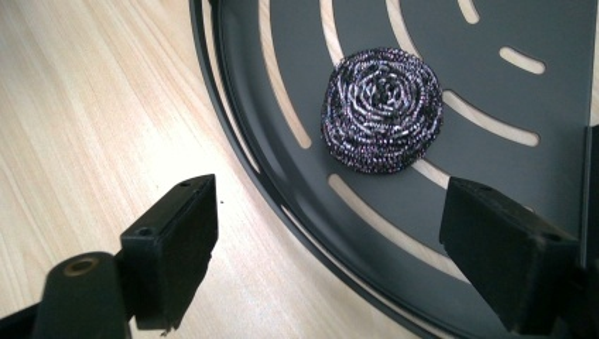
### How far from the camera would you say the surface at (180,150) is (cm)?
Approx. 19.6 centimetres.

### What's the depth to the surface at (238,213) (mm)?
Approx. 185 millimetres.

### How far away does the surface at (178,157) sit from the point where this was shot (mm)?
Approx. 196 millimetres.

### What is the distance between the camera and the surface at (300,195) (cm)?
Approx. 17.9 centimetres.

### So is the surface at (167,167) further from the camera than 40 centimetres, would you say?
No.

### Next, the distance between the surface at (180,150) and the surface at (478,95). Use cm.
Approx. 18.1 centimetres.

